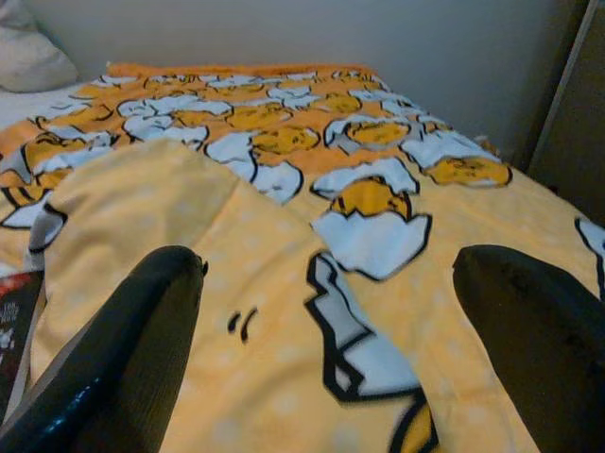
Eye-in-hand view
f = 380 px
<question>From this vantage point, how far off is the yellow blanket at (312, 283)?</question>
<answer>24.2 cm.</answer>
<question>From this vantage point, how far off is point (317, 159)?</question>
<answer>54.8 cm.</answer>
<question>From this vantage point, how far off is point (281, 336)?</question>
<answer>20.8 cm.</answer>
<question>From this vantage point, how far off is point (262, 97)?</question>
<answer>87.8 cm.</answer>
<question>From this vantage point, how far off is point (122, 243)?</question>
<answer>27.4 cm.</answer>
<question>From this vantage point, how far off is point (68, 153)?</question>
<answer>57.2 cm.</answer>
